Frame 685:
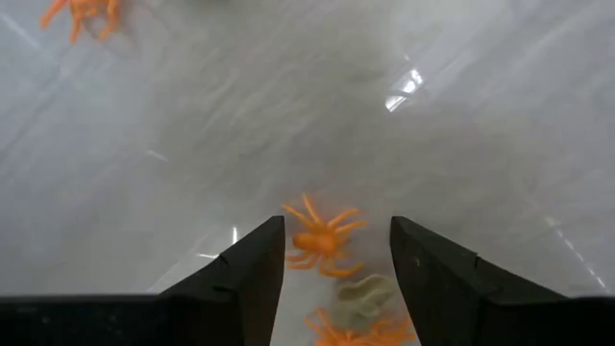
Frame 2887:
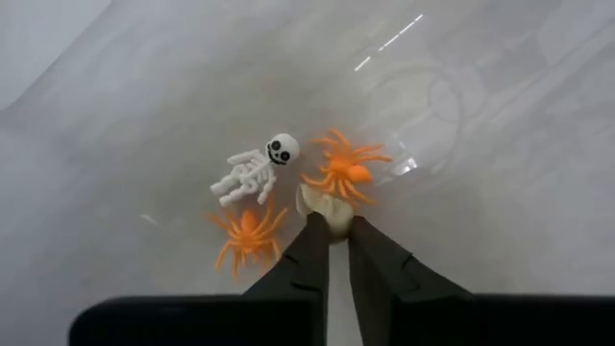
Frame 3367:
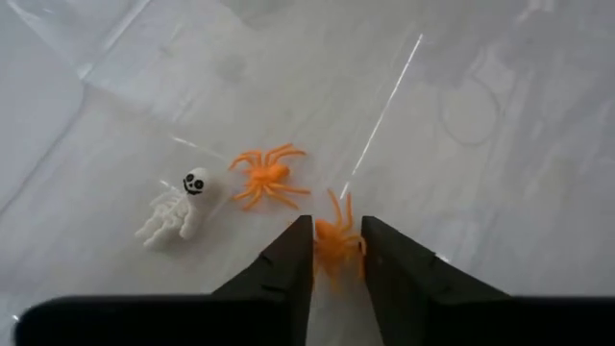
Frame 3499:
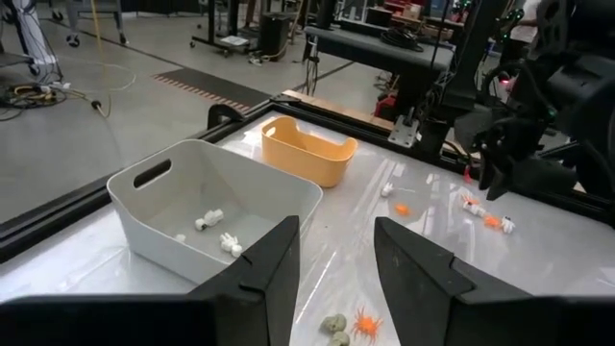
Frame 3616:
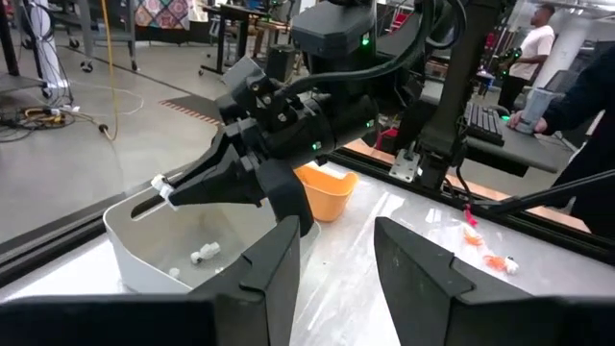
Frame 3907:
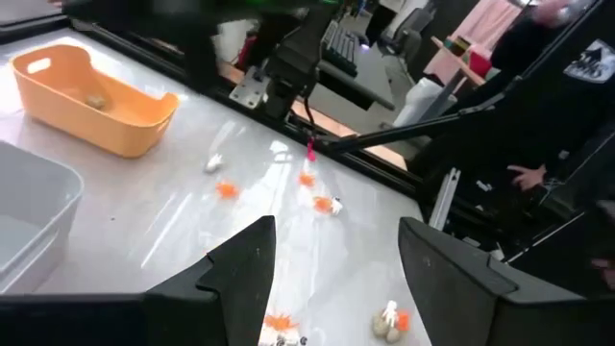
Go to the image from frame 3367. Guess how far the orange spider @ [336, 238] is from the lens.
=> 4 inches or so.
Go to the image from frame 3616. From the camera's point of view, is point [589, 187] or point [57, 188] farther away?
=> Point [57, 188], by depth.
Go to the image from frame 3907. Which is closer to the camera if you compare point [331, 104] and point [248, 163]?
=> Point [248, 163].
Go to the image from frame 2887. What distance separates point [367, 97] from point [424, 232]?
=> ~2 inches
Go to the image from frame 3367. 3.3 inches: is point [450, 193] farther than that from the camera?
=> yes
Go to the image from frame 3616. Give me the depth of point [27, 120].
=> Its depth is about 90 inches.
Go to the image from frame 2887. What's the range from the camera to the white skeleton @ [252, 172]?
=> The white skeleton @ [252, 172] sits about 4 inches away.
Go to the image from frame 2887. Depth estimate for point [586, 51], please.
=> Estimated at 4 inches.
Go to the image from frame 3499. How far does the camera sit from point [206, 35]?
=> Its depth is about 180 inches.
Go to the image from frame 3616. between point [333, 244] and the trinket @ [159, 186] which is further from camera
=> Point [333, 244], it's more distant.
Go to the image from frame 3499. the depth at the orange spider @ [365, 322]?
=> I'd estimate 12 inches.
